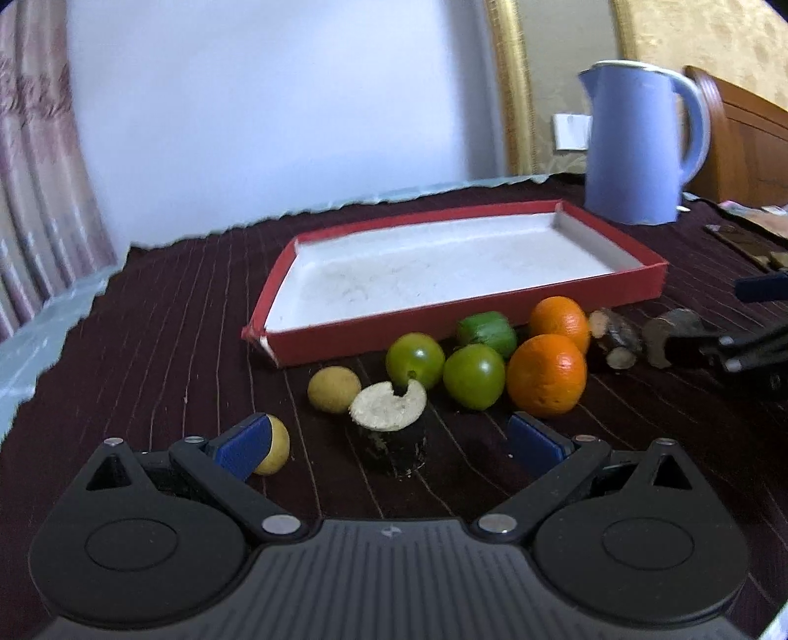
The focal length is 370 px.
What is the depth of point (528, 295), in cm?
23.1
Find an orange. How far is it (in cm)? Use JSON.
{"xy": [545, 372], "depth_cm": 16.6}
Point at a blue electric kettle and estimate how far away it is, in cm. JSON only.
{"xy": [636, 170], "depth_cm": 37.7}
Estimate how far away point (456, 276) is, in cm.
32.9
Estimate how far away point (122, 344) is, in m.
0.317
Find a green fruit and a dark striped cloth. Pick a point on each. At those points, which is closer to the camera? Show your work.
Green fruit: pixel (474, 372), depth ≈ 18.6 cm
Dark striped cloth: pixel (157, 365), depth ≈ 27.4 cm
Depths: 18.6 < 27.4
Answer: green fruit
